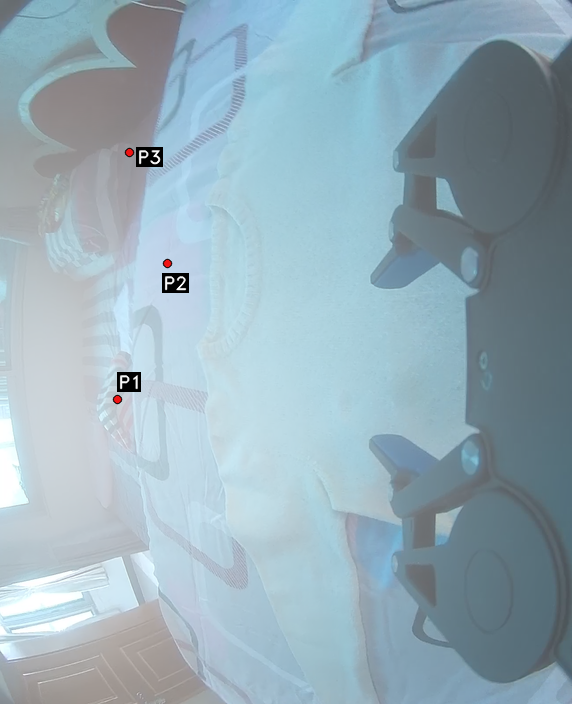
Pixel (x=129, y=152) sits 104cm from the camera.
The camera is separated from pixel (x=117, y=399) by 83cm.
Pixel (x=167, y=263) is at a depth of 39cm.
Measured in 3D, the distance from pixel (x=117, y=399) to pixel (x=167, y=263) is 61cm.
